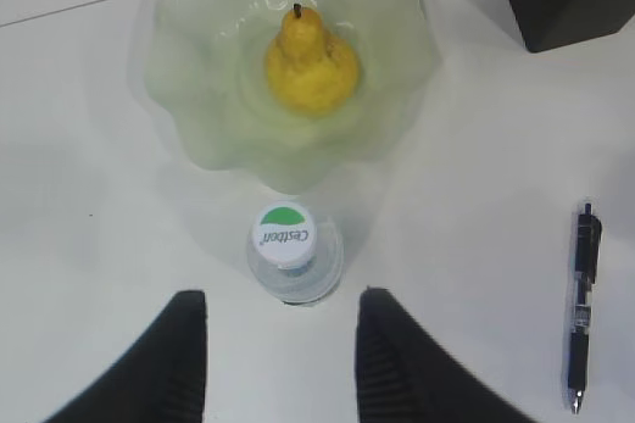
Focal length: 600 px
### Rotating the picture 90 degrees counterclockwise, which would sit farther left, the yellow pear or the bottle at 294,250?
the yellow pear

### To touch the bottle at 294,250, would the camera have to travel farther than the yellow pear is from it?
no

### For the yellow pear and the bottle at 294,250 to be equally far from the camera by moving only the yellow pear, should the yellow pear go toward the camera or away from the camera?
toward the camera

